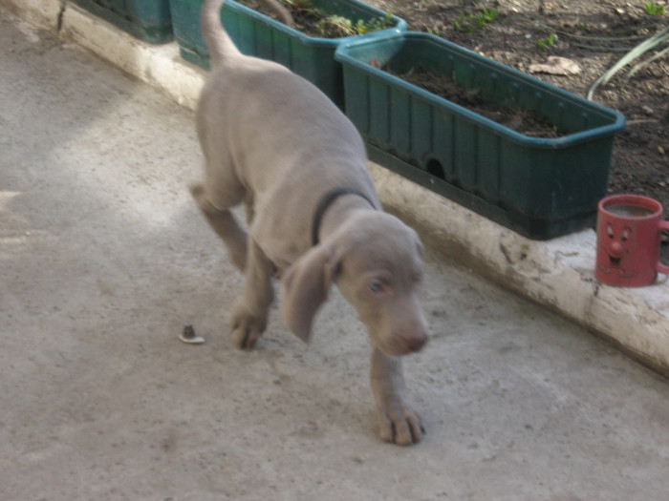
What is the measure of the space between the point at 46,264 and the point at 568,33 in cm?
278

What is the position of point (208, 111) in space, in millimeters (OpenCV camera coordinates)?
(-429, -477, 3340)

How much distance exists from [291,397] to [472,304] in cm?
88

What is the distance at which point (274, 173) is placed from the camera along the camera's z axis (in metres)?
2.96

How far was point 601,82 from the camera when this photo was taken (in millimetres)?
4418

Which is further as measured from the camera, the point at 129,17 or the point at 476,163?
the point at 129,17

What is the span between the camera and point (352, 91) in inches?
164

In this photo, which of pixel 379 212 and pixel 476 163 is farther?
pixel 476 163

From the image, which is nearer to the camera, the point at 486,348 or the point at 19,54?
the point at 486,348

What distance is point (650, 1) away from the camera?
5.14 m

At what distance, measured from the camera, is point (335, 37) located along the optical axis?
4.61 m

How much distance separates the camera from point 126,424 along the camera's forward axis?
295 cm

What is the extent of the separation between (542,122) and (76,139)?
2.27 meters

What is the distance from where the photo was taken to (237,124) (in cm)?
320

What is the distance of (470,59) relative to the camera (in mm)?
4133

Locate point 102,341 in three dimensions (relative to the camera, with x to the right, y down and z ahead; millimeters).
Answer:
(-798, 313, 3367)

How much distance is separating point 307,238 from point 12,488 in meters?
1.06

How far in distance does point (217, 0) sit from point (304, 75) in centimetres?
74

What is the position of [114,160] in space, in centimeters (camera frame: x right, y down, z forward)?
(-104, -42, 460)

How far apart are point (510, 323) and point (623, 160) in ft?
3.17

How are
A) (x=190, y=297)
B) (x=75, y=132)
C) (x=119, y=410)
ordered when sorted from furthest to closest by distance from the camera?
1. (x=75, y=132)
2. (x=190, y=297)
3. (x=119, y=410)

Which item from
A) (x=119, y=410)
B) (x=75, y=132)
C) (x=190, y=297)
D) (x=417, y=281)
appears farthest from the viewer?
(x=75, y=132)

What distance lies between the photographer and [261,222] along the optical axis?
2.92m
